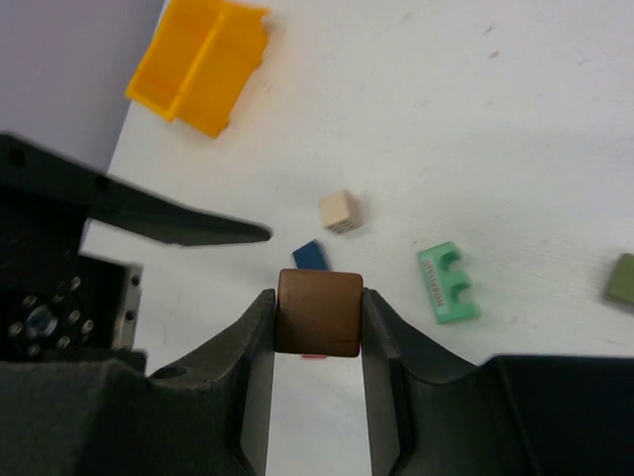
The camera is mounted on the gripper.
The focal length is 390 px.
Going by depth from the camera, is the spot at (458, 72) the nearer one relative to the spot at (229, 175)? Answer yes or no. yes
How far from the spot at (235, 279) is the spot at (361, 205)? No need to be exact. approx. 169 mm
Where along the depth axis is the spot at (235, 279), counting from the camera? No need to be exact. approx. 441 mm
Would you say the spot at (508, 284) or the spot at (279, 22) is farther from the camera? the spot at (279, 22)
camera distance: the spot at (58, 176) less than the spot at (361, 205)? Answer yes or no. yes
